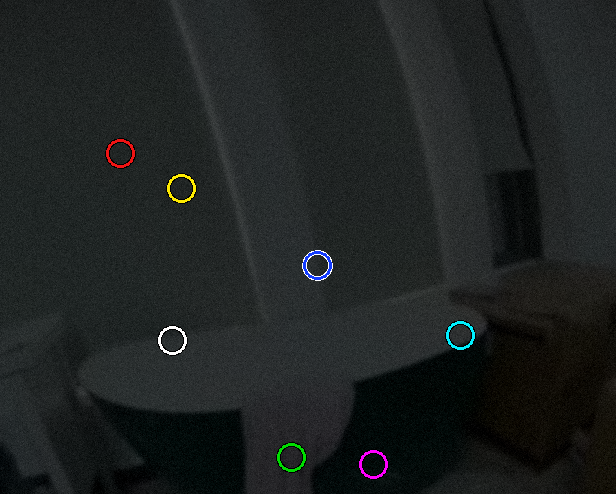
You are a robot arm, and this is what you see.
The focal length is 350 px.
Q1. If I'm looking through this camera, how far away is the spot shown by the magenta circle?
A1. around 0.83 m

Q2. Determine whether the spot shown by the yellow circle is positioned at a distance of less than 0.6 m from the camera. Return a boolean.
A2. false

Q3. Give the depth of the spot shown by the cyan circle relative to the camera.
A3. around 1.01 m

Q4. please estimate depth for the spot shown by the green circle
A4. around 0.60 m

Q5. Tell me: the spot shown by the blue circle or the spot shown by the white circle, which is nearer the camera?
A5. the spot shown by the white circle

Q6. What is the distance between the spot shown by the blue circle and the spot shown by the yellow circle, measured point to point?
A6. around 0.61 m

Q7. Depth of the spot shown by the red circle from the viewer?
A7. around 1.30 m

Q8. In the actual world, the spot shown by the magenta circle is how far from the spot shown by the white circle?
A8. around 0.76 m

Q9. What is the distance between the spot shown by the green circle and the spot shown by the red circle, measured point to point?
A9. around 1.26 m

